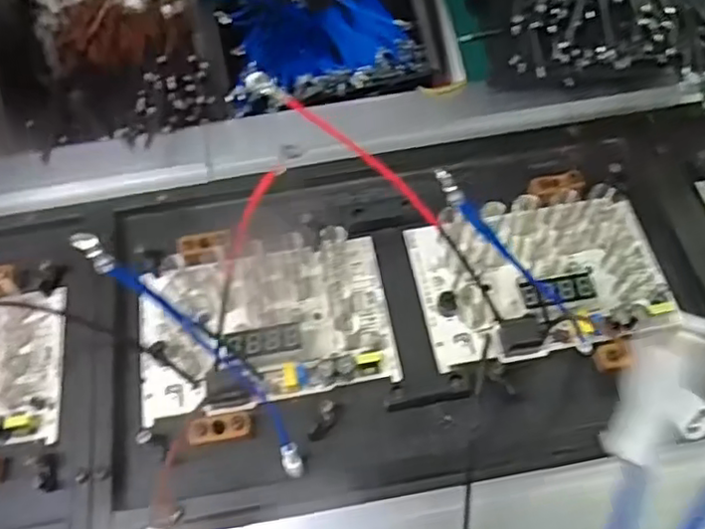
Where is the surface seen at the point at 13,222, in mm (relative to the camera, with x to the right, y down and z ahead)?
(-199, -25, 369)

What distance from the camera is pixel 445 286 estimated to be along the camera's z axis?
1.191 ft

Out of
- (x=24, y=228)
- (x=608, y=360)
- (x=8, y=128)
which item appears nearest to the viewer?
(x=608, y=360)

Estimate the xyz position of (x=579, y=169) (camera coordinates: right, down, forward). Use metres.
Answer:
(0.144, -0.060, 0.405)

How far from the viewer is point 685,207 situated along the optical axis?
381 mm

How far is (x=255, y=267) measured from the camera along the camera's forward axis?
35.6 centimetres

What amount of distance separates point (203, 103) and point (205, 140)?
35 mm

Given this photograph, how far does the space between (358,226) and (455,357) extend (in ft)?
0.313

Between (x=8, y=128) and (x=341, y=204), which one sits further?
(x=8, y=128)

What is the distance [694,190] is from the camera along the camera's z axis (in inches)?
15.42

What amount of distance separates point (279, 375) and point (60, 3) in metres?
0.385

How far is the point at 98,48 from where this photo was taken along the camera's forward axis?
493mm

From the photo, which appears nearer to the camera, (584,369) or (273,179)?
(584,369)

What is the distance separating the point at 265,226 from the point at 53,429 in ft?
0.516

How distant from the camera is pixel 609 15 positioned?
346mm

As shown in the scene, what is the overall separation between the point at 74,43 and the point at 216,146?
0.182m

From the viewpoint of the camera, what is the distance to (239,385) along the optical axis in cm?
33.6

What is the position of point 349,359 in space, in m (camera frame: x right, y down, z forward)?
(-0.002, 0.050, 0.332)

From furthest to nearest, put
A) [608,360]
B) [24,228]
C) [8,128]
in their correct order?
[8,128] > [24,228] > [608,360]

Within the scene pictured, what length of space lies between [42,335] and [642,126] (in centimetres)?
37.7

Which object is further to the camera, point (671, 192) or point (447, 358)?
point (671, 192)

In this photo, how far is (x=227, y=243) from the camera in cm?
36.6

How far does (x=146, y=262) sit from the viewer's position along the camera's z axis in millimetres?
366
